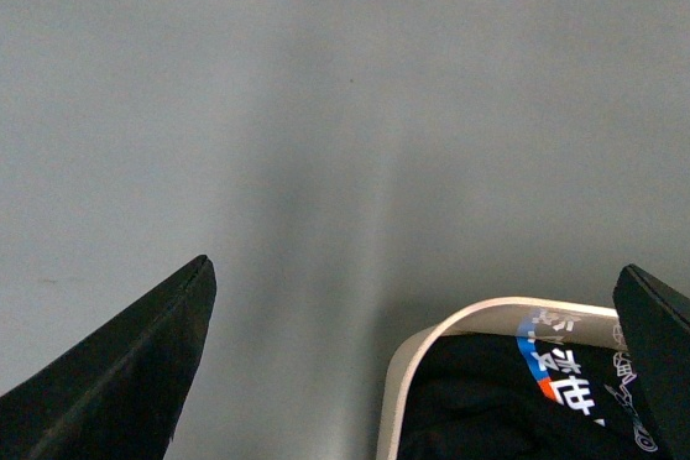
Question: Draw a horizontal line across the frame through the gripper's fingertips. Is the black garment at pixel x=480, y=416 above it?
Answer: No.

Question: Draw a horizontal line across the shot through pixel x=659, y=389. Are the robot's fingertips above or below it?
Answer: Above.

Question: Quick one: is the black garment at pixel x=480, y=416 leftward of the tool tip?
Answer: No.

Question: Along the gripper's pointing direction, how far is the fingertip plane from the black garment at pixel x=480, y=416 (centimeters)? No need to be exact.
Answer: 13 centimeters.

